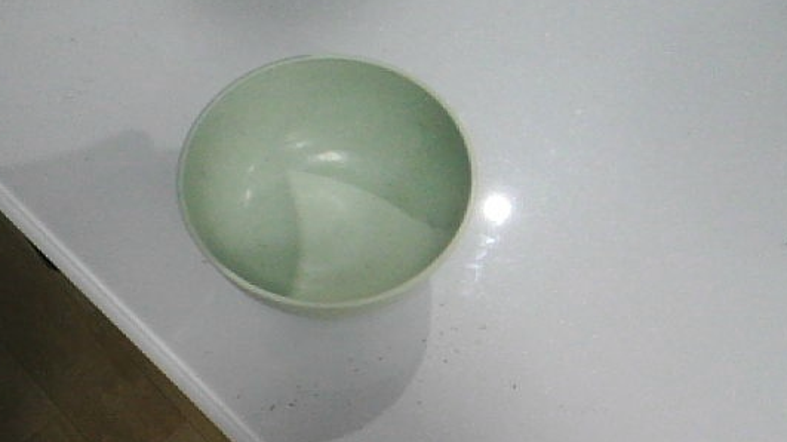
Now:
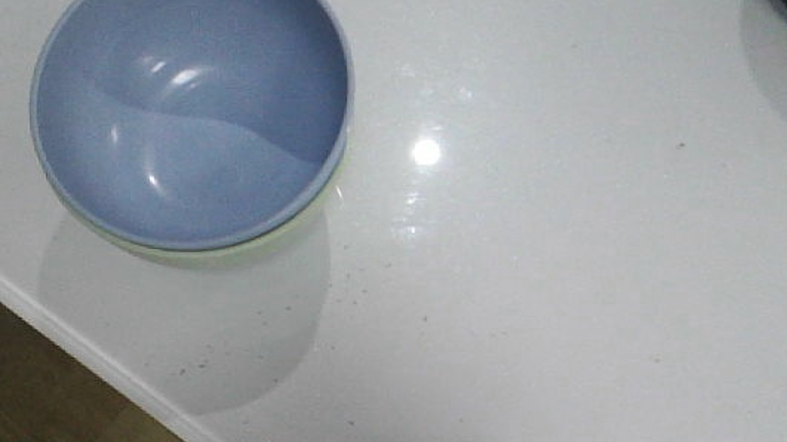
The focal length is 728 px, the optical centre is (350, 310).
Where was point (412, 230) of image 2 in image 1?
[508, 297]
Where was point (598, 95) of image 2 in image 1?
[707, 184]
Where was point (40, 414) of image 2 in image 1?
[99, 422]
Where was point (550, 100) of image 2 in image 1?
[658, 184]
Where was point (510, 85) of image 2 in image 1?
[619, 165]
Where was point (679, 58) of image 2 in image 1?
out of view
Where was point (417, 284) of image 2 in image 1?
[508, 350]
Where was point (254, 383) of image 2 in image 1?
[339, 428]
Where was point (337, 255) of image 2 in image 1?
[432, 313]
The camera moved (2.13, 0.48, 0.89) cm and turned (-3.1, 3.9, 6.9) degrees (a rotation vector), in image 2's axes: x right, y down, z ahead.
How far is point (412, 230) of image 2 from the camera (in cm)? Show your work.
Same point in image 1: (508, 297)
Lens distortion: small
Corrected for the turn = (508, 297) rotated by (3.1, -3.9, -6.9) degrees = (452, 242)
Disparity in x = 452 - 412 = 40 px
Pixels from centre = 452 - 350 = 102 px
Depth = (focal length * move right - pixels from centre * move ahead) / disparity = (728 * 2.13 - 102 * 0.89) / 40 = (1550.64 - 90.78) / 40 = 1459.86 / 40 = 36.5 cm
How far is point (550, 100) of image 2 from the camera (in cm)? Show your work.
Same point in image 1: (658, 184)
Lens distortion: small
Corrected for the turn = (658, 184) rotated by (3.1, -3.9, -6.9) degrees = (585, 114)
Disparity in x = 585 - 550 = 35 px
Pixels from centre = 585 - 350 = 235 px
Depth = (focal length * move right - pixels from centre * move ahead) / disparity = (728 * 2.13 - 235 * 0.89) / 35 = (1550.64 - 209.15) / 35 = 1341.49 / 35 = 38.3 cm
